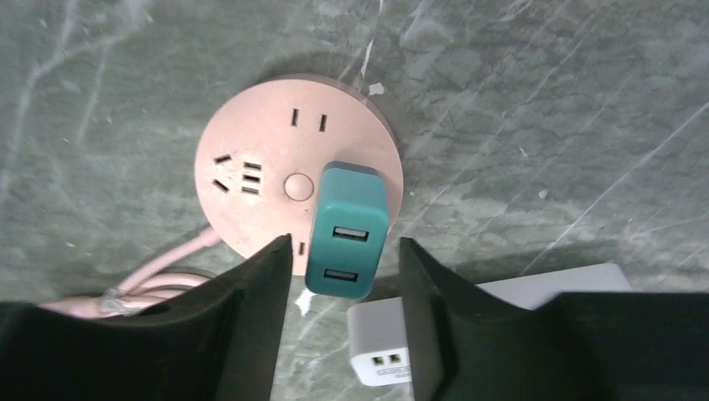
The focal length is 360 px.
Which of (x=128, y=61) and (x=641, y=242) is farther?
(x=641, y=242)

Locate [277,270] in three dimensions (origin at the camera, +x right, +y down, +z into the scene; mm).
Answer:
(-28, 24, 121)

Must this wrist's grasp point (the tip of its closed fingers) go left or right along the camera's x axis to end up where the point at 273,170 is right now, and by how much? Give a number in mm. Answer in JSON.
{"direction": "left", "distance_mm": 35}

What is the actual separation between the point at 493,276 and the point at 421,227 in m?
0.058

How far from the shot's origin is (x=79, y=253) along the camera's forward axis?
22.5cm

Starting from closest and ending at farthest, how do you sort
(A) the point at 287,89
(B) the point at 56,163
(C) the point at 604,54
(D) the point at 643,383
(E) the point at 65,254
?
(D) the point at 643,383 < (A) the point at 287,89 < (C) the point at 604,54 < (B) the point at 56,163 < (E) the point at 65,254

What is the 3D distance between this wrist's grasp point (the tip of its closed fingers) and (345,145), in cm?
4.5

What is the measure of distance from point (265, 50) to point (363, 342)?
0.529 feet

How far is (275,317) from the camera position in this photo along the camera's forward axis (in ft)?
0.388

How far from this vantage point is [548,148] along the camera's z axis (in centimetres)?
19.5

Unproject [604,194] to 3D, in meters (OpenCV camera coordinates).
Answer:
(0.139, -0.003, 0.205)

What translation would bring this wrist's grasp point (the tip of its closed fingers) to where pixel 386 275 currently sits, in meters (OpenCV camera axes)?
(0.022, 0.029, 0.079)

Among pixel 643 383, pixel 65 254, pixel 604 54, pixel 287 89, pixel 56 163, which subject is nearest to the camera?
pixel 643 383

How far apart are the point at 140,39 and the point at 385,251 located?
0.171 metres

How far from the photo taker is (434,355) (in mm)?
79

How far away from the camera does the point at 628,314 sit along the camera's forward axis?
33mm

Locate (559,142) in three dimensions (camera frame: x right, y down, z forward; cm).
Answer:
(10.7, -3.0, 19.4)

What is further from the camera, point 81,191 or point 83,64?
point 81,191

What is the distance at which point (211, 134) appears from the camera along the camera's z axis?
16.3 cm

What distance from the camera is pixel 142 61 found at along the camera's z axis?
0.181 m

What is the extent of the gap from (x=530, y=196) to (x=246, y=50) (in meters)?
0.172

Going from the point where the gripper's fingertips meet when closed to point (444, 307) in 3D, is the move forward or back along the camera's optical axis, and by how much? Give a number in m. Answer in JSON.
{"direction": "back", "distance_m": 0.073}

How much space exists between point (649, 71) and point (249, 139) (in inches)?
7.84

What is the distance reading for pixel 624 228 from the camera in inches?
8.42

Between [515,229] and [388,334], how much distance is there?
0.316 feet

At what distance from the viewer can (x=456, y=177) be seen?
0.203m

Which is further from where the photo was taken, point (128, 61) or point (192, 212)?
point (192, 212)
